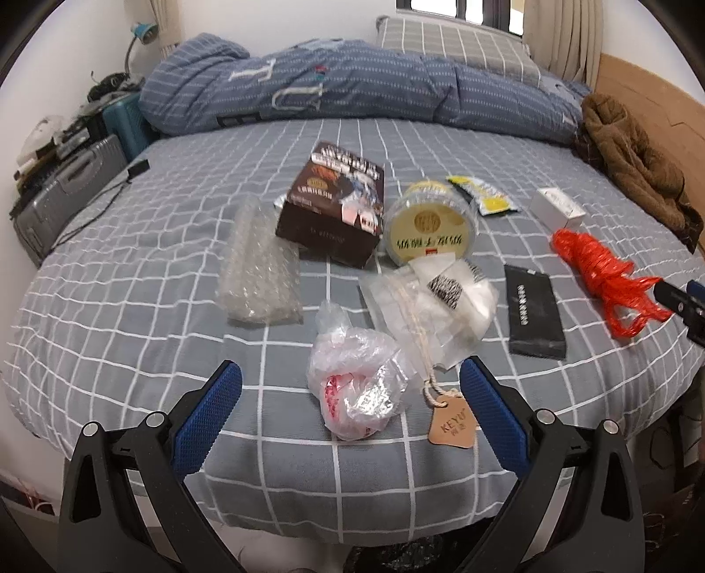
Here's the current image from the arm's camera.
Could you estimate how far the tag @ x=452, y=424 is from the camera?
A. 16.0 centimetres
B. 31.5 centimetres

A

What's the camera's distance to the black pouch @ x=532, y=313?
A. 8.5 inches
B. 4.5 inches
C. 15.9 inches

A

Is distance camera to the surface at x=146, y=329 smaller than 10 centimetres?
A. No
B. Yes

A

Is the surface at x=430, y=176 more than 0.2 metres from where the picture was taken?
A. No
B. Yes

B

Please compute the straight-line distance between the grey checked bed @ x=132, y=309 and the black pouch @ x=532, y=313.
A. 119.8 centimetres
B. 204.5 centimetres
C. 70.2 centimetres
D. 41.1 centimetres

D

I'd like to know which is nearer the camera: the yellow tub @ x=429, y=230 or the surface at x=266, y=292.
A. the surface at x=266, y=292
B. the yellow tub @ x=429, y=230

A

